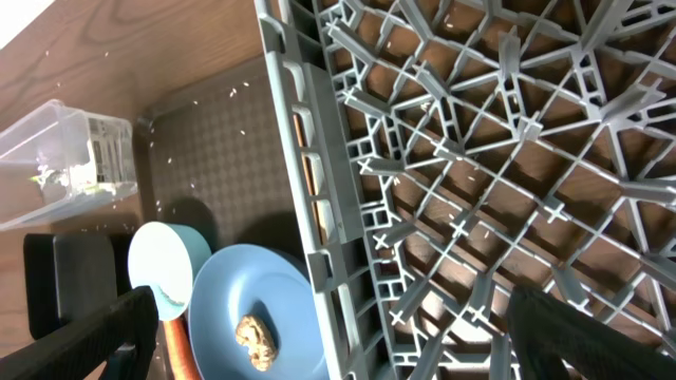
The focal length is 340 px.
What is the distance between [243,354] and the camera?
1.325ft

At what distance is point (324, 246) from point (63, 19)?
0.65 meters

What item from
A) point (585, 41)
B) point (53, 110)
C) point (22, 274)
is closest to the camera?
point (585, 41)

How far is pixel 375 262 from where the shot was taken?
0.32 meters

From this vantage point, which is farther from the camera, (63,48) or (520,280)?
(63,48)

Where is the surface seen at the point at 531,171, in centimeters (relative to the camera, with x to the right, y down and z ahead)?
(15.5, -1.3, 26.9)

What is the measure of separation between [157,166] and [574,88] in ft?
1.58

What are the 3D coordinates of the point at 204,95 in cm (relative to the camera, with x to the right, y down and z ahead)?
(-16.5, -11.7, 43.2)

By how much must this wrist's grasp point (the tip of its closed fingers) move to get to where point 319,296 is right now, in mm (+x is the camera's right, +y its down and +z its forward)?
(-11, 44, 157)

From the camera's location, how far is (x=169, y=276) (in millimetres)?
447

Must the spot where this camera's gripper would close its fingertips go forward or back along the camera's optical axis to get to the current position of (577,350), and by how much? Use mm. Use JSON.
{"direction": "back", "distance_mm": 23}

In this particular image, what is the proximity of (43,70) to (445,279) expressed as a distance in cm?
76.4

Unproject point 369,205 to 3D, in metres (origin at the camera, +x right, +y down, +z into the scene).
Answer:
(0.032, 0.016, 0.319)

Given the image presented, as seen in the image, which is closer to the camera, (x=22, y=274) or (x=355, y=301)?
(x=355, y=301)

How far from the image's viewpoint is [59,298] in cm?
61.6

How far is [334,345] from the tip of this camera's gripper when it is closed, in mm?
175

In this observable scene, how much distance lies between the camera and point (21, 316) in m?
0.69

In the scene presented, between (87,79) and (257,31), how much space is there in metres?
0.36

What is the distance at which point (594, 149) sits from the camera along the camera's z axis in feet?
0.81

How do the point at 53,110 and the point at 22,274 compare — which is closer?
the point at 53,110

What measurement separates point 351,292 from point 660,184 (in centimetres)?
22.2

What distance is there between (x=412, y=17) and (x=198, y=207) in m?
0.34

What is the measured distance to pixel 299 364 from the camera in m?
0.37

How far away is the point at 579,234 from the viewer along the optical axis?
25.6cm

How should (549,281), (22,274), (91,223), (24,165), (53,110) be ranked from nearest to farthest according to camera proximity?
(549,281)
(53,110)
(91,223)
(24,165)
(22,274)

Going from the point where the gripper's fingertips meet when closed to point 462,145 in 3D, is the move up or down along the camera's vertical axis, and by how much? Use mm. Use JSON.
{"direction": "up", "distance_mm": 70}

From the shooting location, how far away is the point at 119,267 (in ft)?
1.58
